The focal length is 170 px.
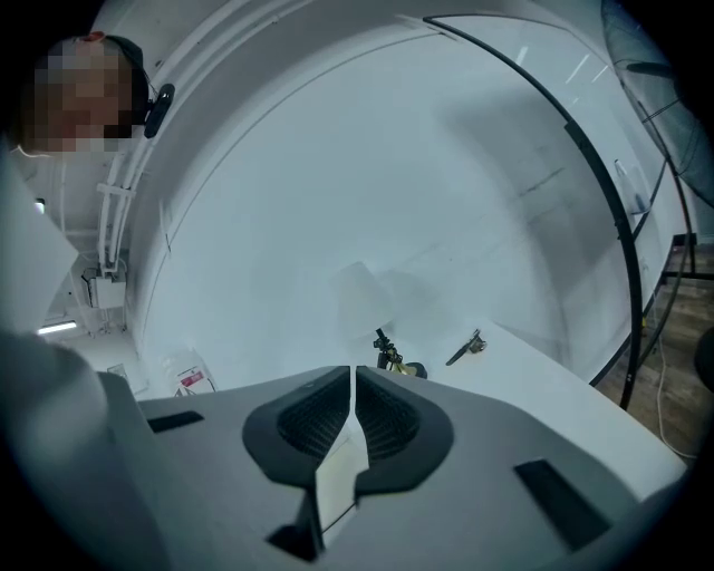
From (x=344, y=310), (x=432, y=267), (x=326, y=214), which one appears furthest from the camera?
(x=326, y=214)

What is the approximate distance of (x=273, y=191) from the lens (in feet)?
2.141

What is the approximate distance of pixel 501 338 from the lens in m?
0.371

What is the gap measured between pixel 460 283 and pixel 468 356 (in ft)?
0.753

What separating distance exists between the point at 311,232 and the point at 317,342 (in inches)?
17.17

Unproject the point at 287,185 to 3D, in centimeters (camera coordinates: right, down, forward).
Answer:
(-29.7, -40.6, 63.4)

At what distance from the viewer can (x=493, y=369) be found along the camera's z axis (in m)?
0.297

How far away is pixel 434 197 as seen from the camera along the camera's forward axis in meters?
0.504

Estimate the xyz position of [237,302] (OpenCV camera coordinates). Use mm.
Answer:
(-608, 113, 746)

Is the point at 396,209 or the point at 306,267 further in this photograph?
the point at 306,267

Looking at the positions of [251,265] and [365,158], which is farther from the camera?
[251,265]

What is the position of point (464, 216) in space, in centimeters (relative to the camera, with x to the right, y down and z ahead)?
(36.0, -21.2, 48.4)

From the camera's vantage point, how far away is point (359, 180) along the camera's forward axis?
560 millimetres

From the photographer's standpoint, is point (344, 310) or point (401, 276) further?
point (401, 276)

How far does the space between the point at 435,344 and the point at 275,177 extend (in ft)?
3.110

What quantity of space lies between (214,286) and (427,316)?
1083 millimetres

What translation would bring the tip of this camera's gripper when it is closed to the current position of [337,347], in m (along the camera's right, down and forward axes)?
(-0.067, 0.207, 0.517)

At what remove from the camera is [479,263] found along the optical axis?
48.3cm

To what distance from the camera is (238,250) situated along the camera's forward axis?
72.3 cm

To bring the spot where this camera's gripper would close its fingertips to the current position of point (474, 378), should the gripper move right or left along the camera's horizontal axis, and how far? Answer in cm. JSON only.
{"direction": "right", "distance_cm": 28.3}

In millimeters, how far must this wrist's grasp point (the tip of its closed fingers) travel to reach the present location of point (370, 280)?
338

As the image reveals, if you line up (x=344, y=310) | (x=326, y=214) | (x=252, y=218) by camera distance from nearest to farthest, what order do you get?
(x=344, y=310), (x=326, y=214), (x=252, y=218)

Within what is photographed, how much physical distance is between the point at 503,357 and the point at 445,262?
325 millimetres

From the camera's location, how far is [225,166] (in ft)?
2.418

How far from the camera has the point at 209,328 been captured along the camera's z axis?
840 millimetres

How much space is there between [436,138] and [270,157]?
0.736 metres

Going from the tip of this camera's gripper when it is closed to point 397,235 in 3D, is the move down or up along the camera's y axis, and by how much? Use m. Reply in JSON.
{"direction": "up", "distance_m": 0.203}
